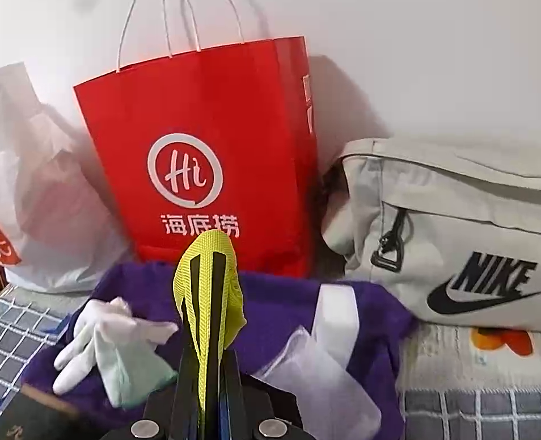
is the spot at (284,321) further away than 20 centimetres from cam
(yes/no)

Yes

Along the viewing direction, how far away is the spot at (47,316) (centimeters)? Digits only.

39.3

depth of the spot at (357,160)
Use centimeters. Digits only.

33.1

How far away from the viewer does the spot at (121,19) sit (centimeters)? Digits only.

38.4

Now determine: the spot at (307,20) or the spot at (381,331), which is farther from the camera?

spot at (307,20)

